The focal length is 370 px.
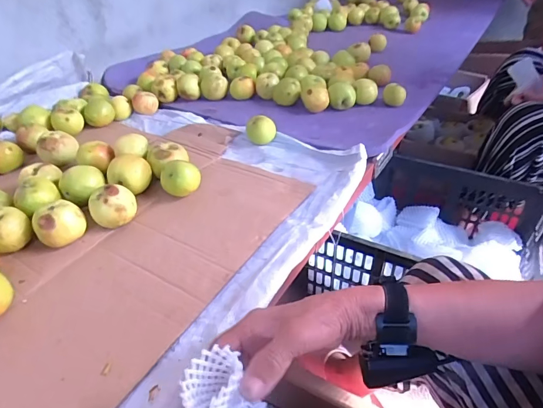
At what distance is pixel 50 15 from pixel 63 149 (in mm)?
415

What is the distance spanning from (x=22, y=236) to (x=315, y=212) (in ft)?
1.36

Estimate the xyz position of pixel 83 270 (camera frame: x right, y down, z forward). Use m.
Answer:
(-0.251, 0.089, 0.499)

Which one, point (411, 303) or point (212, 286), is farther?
point (212, 286)

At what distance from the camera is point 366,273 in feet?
2.46

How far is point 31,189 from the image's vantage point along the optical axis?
1.783ft

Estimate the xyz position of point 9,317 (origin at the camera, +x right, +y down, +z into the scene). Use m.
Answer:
(-0.312, 0.135, 0.446)

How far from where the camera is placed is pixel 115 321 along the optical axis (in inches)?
17.04

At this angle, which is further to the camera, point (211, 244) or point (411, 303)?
point (211, 244)

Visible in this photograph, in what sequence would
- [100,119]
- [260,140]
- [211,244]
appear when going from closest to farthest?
1. [211,244]
2. [260,140]
3. [100,119]

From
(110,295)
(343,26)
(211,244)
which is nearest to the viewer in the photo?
(110,295)

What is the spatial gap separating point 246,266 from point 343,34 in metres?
1.09

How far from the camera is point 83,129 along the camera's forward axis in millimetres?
810

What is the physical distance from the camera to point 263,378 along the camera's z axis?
0.29m

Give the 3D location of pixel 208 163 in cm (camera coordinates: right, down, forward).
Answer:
(-11.9, -7.6, 70.8)

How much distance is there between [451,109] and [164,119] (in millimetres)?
898

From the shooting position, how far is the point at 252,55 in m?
1.01

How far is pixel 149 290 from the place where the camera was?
0.47 meters

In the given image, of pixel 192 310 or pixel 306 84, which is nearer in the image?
pixel 192 310

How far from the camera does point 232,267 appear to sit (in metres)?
0.49

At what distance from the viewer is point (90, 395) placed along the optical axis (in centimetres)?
36.7

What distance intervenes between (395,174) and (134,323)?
2.395ft

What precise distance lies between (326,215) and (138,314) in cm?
29.1
